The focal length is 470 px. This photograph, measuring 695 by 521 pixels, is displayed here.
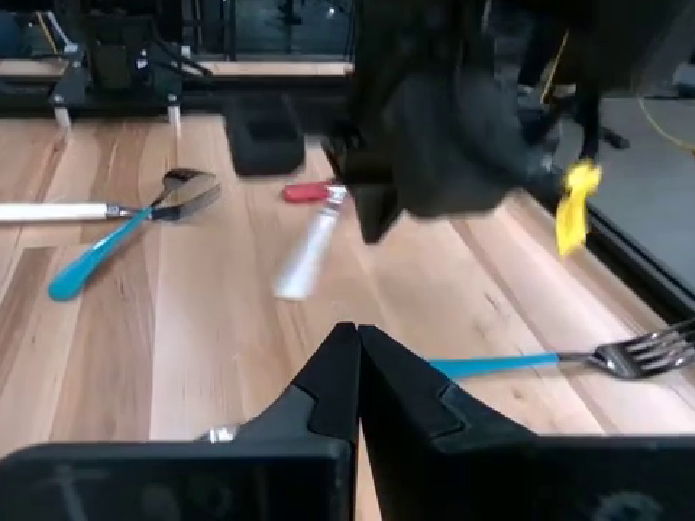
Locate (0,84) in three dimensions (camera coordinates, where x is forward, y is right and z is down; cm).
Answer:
(45.3, -35.5, -18.0)

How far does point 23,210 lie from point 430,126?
293 mm

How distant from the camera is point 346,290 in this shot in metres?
0.305

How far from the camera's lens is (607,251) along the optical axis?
1.187 ft

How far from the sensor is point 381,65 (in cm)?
20.9

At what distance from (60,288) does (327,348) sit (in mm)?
247

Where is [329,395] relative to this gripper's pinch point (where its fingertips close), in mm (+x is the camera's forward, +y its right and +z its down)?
(-40, -6, 1)

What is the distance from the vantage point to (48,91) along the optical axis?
0.458 meters

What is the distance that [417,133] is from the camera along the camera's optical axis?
7.91 inches

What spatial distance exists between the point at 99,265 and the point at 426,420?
0.288m

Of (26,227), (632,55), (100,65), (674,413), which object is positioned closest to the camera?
(632,55)

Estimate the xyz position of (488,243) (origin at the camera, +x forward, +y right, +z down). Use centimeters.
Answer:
(36.4, 10.7, -1.3)

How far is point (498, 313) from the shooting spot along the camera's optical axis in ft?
0.999

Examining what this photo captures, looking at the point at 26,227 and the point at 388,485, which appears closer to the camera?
the point at 388,485

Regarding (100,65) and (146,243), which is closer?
(146,243)

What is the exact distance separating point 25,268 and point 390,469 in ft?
0.976

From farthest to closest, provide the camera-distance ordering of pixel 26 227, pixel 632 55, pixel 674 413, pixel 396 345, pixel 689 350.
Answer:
pixel 26 227 → pixel 689 350 → pixel 674 413 → pixel 632 55 → pixel 396 345

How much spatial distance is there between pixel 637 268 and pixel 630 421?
0.420ft

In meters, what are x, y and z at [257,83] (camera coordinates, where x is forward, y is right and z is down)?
(0.546, -0.107, -0.209)

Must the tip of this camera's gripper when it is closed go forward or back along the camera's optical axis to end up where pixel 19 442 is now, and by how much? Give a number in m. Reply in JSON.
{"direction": "forward", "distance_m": 0.089}

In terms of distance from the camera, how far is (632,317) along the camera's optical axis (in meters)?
0.316

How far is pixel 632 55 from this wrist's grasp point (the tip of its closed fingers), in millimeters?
138

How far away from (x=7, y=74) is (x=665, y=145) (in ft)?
11.280

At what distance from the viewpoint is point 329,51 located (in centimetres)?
349.6

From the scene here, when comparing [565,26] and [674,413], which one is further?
[674,413]

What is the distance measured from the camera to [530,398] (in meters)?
0.256

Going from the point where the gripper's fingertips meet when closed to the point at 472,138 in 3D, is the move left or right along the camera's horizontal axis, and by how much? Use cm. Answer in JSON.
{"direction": "right", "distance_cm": 4.7}
